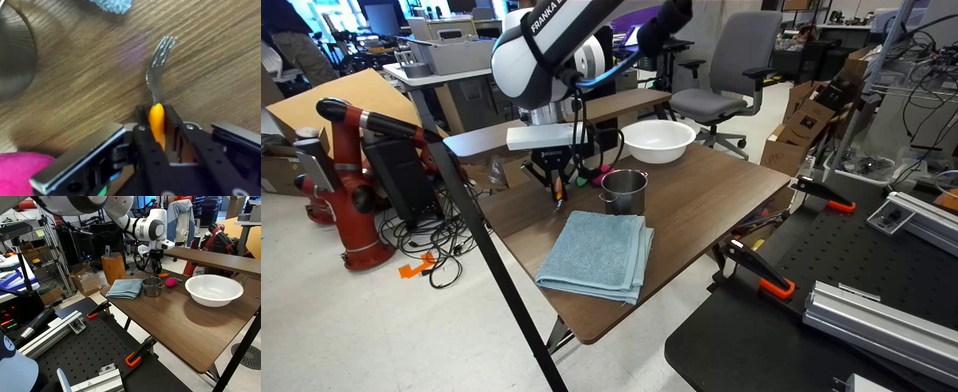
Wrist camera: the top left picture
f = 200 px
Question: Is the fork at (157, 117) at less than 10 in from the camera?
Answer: yes

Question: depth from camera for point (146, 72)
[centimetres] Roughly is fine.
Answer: 17 cm

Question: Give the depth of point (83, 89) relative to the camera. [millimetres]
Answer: 177 mm

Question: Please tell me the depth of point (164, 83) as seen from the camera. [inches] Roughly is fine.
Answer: 7 in

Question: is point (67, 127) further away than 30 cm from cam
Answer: no

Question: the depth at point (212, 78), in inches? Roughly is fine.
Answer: 7 in

